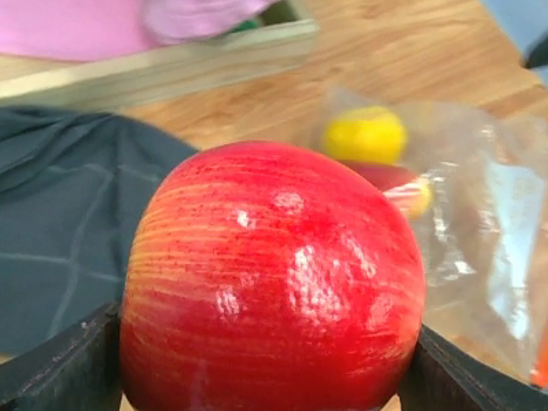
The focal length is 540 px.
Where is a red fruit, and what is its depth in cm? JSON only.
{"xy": [274, 301], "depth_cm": 10.2}
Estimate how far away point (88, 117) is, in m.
0.432
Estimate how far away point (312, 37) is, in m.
0.518
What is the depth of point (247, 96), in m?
0.525
